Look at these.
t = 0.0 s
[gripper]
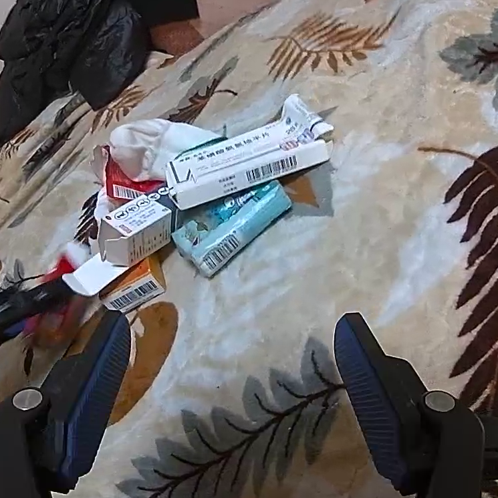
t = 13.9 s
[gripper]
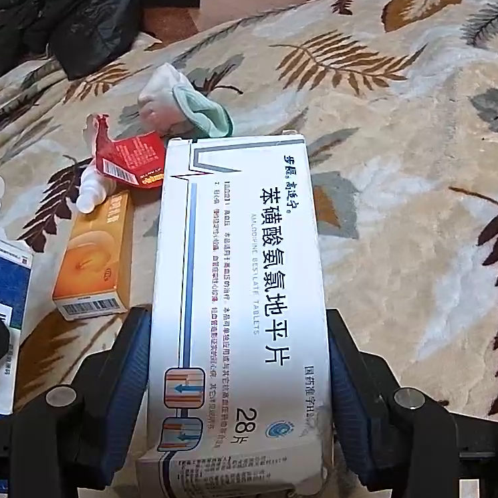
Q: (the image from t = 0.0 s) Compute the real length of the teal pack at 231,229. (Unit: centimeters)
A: 7.8cm
